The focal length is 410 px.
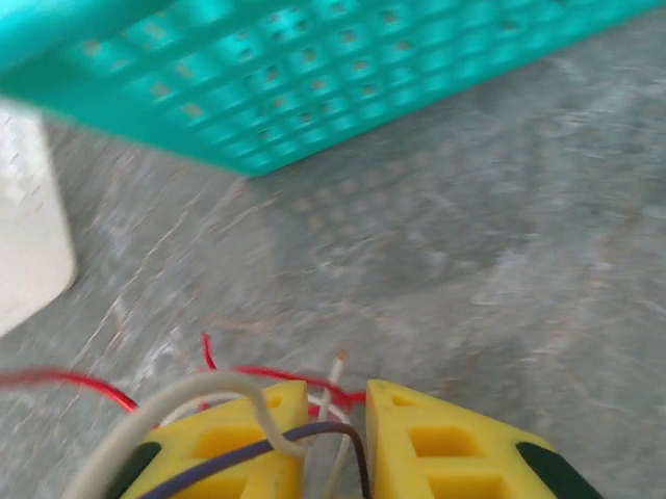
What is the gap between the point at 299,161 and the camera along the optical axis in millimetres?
158

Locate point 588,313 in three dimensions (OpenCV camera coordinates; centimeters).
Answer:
(7.1, 1.9, 11.4)

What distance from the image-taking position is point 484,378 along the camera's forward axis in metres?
0.117

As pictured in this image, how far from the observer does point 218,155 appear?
12.7 cm

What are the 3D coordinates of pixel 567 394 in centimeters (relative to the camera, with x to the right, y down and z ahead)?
(6.3, 4.1, 11.0)

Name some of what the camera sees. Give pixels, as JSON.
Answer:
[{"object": "white wire", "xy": [209, 387]}, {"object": "purple wire", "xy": [302, 435]}, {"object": "red wire", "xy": [261, 370]}]

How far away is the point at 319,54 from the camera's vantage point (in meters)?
0.092

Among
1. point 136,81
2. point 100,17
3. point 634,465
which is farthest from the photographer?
point 634,465

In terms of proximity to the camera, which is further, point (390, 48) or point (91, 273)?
point (91, 273)

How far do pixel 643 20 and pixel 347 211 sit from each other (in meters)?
0.116

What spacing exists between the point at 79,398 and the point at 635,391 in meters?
0.188

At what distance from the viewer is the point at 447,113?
145mm

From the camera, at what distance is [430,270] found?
131 mm

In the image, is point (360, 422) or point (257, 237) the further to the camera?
point (257, 237)

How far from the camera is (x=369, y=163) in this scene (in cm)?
14.9

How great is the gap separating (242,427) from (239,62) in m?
0.072

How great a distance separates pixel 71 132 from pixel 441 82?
0.187m

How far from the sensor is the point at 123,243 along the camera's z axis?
0.174 meters
